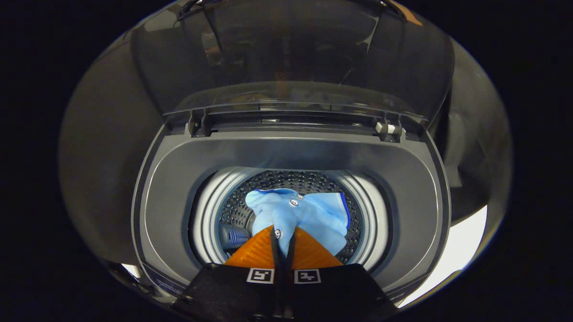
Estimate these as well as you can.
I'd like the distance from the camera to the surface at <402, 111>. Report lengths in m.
around 0.136 m
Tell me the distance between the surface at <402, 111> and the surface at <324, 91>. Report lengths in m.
around 0.098 m
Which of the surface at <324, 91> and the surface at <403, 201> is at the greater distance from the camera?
the surface at <403, 201>
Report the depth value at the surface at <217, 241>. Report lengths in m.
around 0.169 m
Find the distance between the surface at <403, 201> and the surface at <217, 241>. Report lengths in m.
around 0.257 m
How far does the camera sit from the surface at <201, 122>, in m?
around 0.162 m
